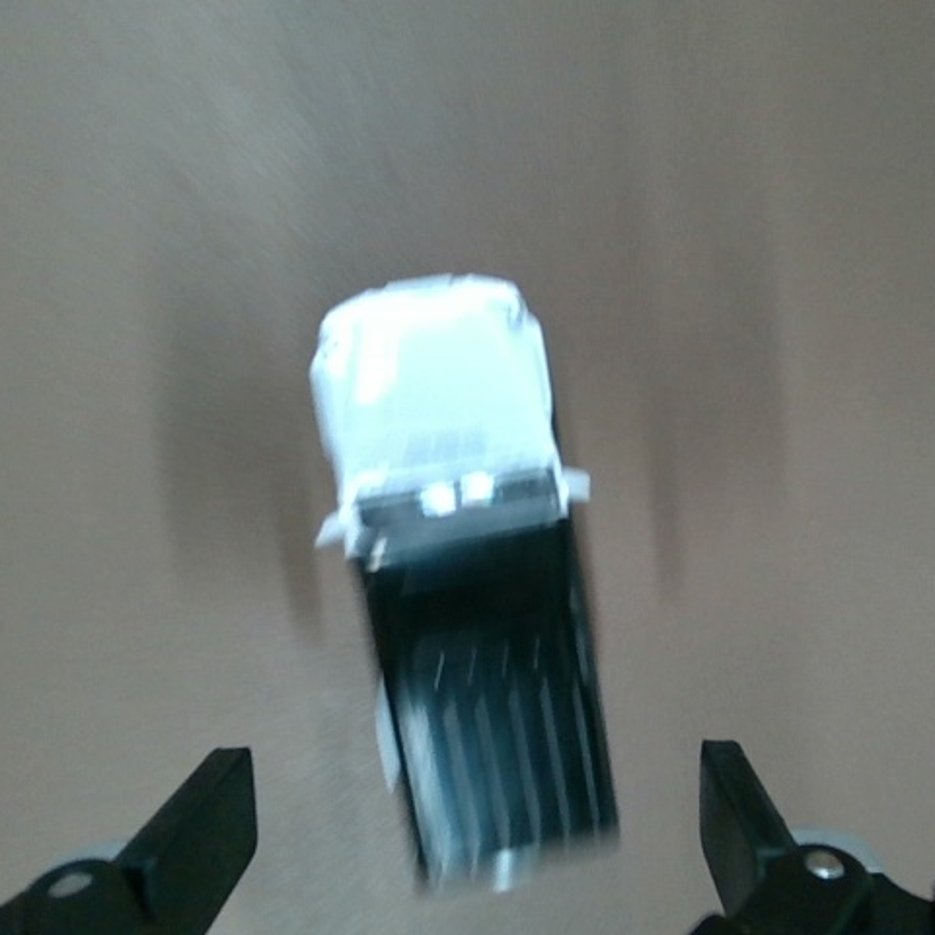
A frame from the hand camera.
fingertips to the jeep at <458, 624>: 3.6 centimetres
